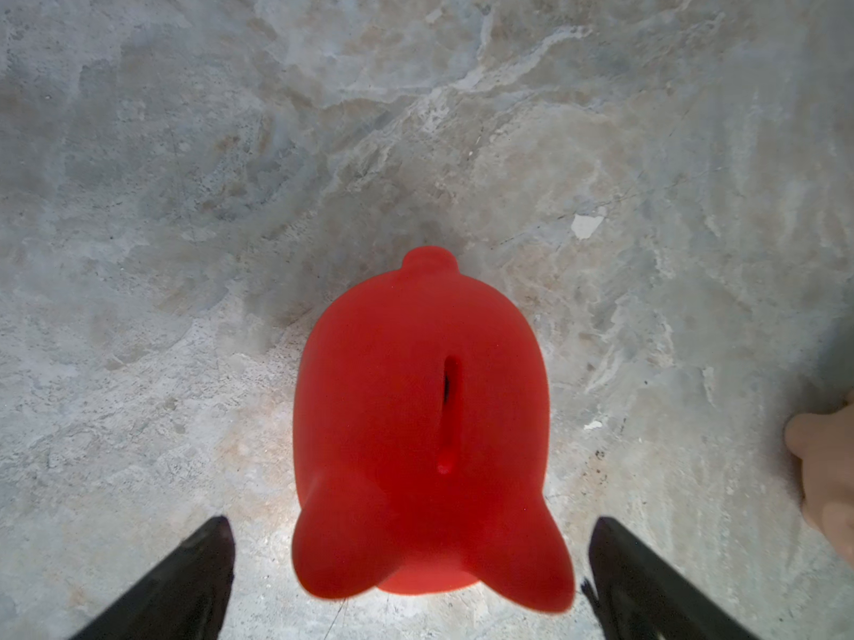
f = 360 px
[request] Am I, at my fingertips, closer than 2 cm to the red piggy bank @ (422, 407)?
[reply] Nope.
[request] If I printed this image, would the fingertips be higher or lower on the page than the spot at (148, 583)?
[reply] Higher.
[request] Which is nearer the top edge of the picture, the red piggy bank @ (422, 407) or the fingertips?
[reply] The red piggy bank @ (422, 407).
